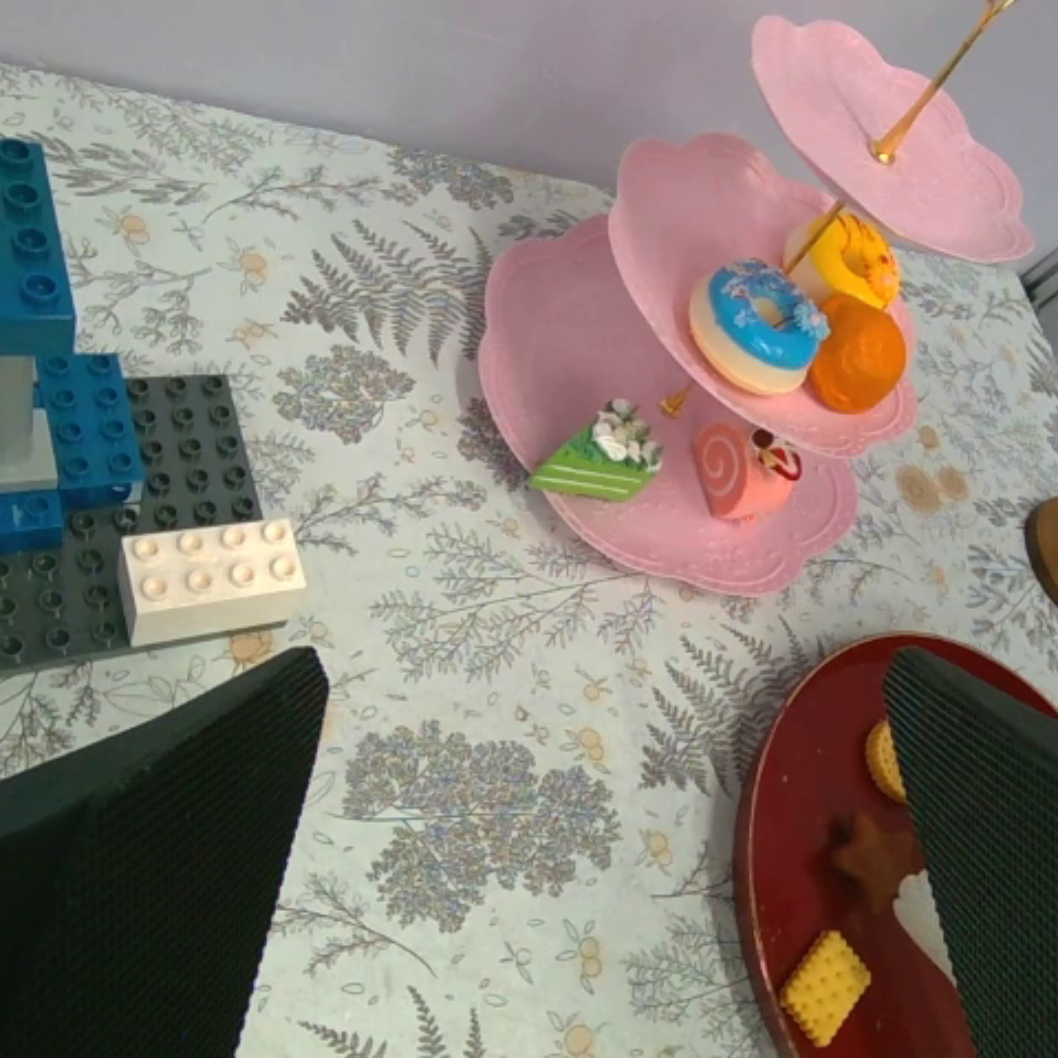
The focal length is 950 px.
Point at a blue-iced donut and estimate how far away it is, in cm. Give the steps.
Pixel: (757, 342)
Endpoints: (707, 278), (806, 376)
Apparent size = sqrt((806 - 707)^2 + (376 - 278)^2) = 139 px
Real size: about 6.6 cm
Depth = focal length * real size / apparent size = 950 * 6.6 / 139 = 45.1 cm
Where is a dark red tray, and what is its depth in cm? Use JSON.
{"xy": [807, 783], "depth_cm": 51.0}
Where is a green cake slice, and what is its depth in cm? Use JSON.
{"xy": [600, 468], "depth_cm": 49.4}
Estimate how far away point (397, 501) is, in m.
0.47
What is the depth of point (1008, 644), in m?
0.65
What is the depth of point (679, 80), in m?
0.59
